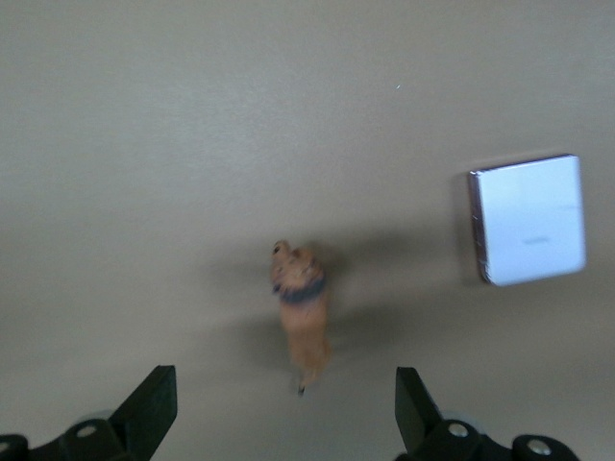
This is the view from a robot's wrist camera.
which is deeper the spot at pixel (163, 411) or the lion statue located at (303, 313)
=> The more distant is the lion statue located at (303, 313).
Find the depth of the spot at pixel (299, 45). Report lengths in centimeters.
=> The spot at pixel (299, 45) sits about 25.3cm away.
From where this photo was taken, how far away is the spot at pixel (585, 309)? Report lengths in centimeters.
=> Close to 28.9cm.
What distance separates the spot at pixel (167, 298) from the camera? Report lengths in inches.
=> 10.9in or so.
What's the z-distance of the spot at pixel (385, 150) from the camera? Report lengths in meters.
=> 0.266m.
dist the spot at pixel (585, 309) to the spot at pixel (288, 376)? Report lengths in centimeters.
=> About 23.8cm, straight-line.
